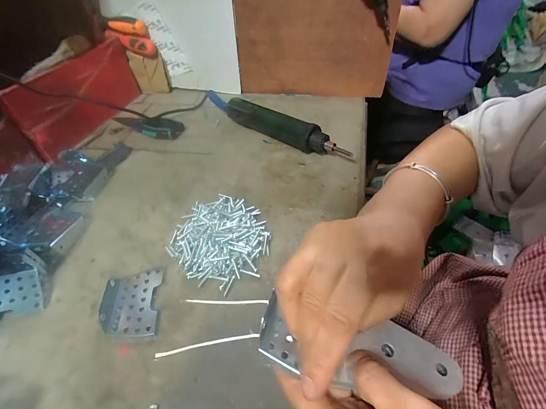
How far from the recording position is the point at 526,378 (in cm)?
19.0

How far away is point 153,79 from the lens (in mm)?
607

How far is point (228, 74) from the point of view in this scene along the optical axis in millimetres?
581

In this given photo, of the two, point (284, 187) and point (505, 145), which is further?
point (284, 187)

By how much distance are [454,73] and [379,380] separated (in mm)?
1095

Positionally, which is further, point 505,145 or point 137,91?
point 137,91

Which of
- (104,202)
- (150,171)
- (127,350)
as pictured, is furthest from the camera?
(150,171)

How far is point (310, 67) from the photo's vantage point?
0.536 metres

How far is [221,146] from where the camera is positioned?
463mm

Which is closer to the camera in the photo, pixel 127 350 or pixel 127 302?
pixel 127 350

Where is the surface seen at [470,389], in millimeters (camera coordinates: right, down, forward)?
(194, 181, 270)

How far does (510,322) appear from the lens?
213mm

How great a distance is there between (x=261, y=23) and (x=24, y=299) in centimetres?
52.1

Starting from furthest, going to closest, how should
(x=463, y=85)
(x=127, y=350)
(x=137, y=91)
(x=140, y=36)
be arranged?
(x=463, y=85) → (x=137, y=91) → (x=140, y=36) → (x=127, y=350)

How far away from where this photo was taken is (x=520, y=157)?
0.839 ft

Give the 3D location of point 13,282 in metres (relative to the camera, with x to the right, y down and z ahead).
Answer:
(-0.265, 0.079, 0.281)

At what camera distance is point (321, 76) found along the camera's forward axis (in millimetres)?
543

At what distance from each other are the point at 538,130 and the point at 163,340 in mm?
381

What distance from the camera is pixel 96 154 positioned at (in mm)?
472

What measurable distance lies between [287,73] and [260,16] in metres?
0.110

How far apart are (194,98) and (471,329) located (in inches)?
23.75

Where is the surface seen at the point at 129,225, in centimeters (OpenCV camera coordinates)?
(-18.0, 2.7, 34.7)

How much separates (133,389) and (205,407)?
0.063 meters
